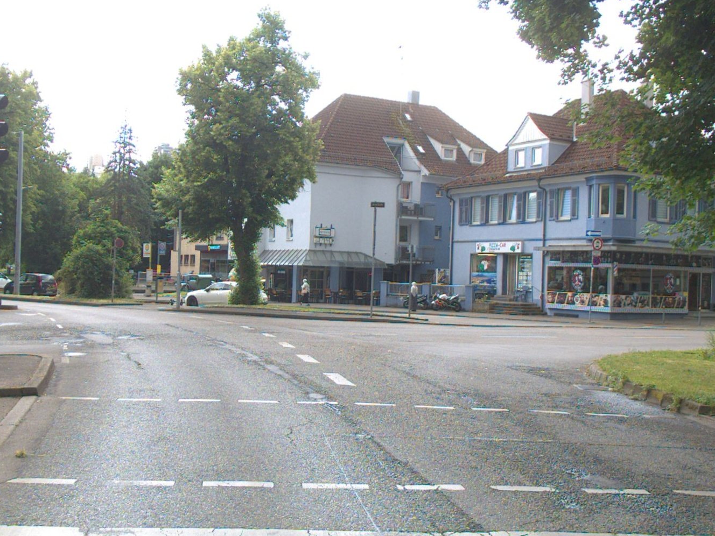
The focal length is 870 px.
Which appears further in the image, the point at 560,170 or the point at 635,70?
the point at 560,170

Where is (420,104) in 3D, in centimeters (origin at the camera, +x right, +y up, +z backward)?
(482, 1204, -6760)

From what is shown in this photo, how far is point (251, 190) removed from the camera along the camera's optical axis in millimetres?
37783

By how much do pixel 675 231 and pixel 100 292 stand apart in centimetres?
3236

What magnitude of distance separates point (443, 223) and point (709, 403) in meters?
51.5

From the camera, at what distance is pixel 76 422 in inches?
333

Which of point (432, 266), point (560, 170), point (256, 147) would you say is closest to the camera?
point (256, 147)

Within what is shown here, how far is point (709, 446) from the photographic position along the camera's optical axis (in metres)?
8.72

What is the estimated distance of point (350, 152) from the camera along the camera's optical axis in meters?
58.7

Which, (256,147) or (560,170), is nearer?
(256,147)

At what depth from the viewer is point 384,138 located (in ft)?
203

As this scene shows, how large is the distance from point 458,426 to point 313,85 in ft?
89.2

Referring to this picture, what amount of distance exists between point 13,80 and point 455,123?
117 feet

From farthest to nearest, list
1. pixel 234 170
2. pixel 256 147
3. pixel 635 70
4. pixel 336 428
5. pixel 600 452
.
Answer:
pixel 234 170 → pixel 256 147 → pixel 635 70 → pixel 336 428 → pixel 600 452

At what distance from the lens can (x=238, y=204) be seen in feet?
120

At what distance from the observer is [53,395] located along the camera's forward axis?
405 inches

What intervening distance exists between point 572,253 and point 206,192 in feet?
64.6

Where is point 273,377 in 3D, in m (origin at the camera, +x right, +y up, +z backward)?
(-1.23, -1.53, -12.73)

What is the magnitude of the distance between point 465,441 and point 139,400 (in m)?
4.04

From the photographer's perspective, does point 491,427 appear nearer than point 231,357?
Yes

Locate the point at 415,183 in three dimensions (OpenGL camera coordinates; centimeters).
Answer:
(402, 562, -6096)

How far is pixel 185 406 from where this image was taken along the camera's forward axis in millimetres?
9625

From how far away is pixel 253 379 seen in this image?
40.6ft
